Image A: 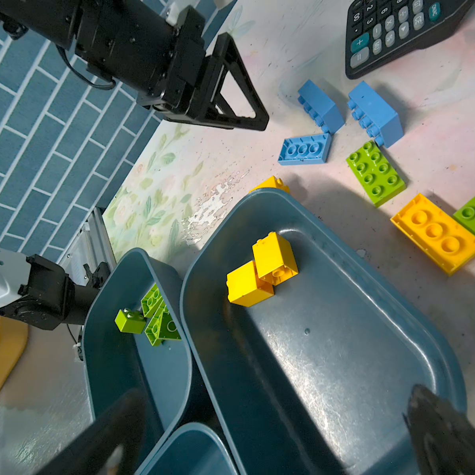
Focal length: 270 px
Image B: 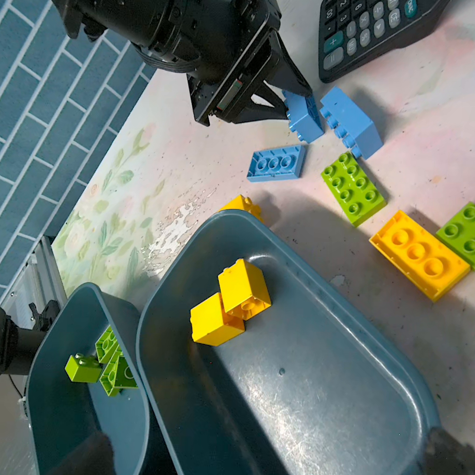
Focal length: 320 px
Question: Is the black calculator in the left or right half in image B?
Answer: right

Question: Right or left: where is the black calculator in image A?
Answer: right

